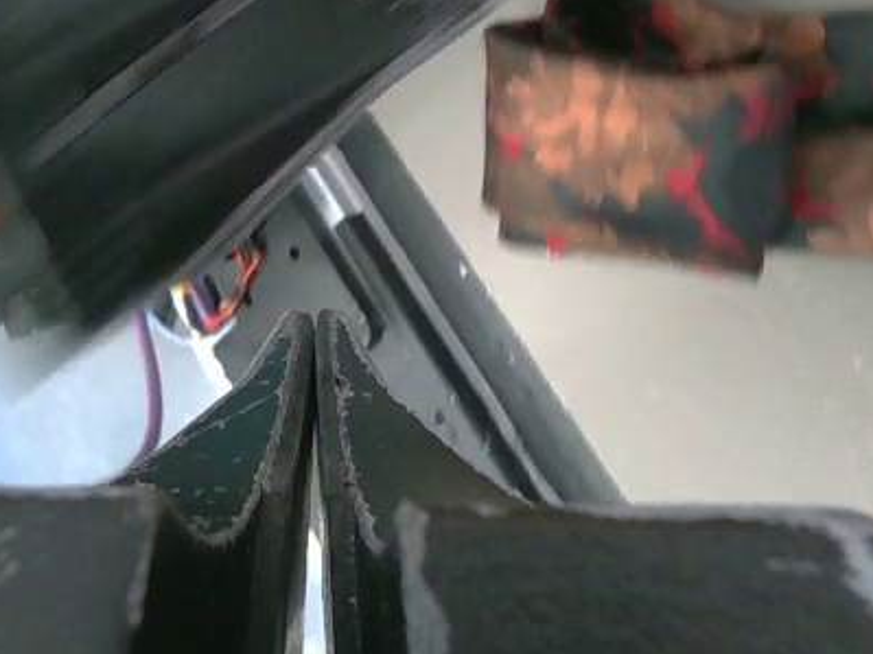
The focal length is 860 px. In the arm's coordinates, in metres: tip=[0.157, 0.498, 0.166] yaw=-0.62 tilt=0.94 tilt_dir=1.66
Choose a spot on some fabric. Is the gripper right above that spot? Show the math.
Fabric: at (666, 125)
Going straight down, the gripper lands at: (573, 230)
Offset right in the image ≈ 0.021 m
Offset up in the image ≈ 0.029 m
Image right, in the arm's axes = (cos(yaw), sin(yaw)) = (cos(-0.62), sin(-0.62)) = (0.814, -0.581)
Image up, in the arm's axes = (-sin(yaw), cos(yaw)) = (0.581, 0.814)
Move = offset right * image right + offset up * image up = 0.021 * (0.814, -0.581) + 0.029 * (0.581, 0.814) = (0.034, 0.011) m
Target = tip + move = (0.157, 0.498) + (0.034, 0.011) = (0.191, 0.509) m
Distance to move = sqrt(0.034^2 + 0.011^2) = 0.036 m
Lined up (within 0.02 m)? 0.036 >= 0.02, so no
